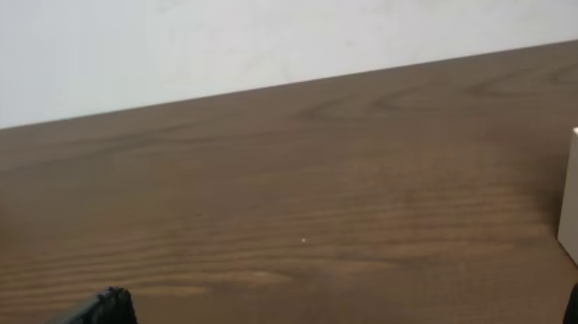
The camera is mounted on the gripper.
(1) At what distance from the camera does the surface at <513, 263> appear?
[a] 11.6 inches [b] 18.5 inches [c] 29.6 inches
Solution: [a] 11.6 inches
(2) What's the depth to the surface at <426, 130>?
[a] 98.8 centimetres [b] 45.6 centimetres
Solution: [b] 45.6 centimetres
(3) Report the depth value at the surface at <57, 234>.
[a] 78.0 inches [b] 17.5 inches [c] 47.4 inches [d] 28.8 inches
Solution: [b] 17.5 inches
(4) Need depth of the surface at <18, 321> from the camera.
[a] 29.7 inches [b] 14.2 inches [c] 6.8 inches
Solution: [b] 14.2 inches
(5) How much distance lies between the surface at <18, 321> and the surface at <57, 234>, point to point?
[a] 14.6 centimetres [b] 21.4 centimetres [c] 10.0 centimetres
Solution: [c] 10.0 centimetres
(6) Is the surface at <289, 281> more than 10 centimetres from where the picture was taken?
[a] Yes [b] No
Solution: [a] Yes
